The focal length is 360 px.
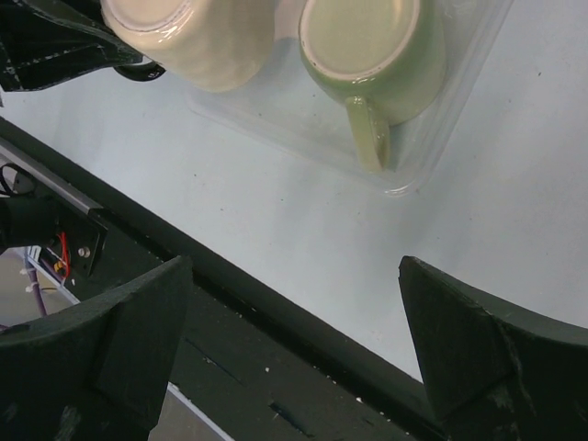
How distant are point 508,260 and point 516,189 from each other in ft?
0.165

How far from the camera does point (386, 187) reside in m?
0.291

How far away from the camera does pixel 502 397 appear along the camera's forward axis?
77 mm

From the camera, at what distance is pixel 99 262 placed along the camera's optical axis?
0.444 meters

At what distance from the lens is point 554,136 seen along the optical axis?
0.239m

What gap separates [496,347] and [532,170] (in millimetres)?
214

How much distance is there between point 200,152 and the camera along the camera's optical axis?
374 millimetres

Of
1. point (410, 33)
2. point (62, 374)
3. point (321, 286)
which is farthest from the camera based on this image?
point (321, 286)

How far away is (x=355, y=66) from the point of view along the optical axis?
0.209 metres

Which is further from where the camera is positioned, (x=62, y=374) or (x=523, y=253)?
(x=523, y=253)

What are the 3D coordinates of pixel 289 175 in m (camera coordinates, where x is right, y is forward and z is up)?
(-0.008, 0.329, 0.043)

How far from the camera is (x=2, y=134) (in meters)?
0.556

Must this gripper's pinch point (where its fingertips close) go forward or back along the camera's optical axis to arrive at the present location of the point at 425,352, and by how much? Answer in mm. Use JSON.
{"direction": "back", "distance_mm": 29}

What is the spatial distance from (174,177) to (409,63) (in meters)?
0.278

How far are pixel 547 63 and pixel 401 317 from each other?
0.208m

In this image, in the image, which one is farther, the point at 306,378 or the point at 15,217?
the point at 15,217

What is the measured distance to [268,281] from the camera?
13.54 inches

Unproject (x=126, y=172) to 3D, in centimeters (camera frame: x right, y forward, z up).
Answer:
(-20.5, 42.6, 6.0)

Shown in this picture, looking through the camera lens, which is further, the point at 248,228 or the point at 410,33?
the point at 248,228

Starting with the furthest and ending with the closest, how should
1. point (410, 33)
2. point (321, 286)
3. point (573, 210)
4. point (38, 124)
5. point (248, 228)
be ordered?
point (38, 124), point (248, 228), point (321, 286), point (573, 210), point (410, 33)

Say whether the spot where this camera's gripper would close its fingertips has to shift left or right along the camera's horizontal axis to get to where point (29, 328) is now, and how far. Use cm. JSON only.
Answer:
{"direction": "left", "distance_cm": 5.6}

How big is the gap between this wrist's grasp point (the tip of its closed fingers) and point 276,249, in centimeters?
19.0

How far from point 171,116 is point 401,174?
0.842 feet

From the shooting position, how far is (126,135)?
16.65 inches

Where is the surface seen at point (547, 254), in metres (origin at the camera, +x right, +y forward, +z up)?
(0.171, 0.244, -0.022)

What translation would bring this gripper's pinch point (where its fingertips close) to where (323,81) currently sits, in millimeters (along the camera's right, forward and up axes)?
(17, 70, 104)

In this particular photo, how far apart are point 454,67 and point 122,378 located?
28.4 cm
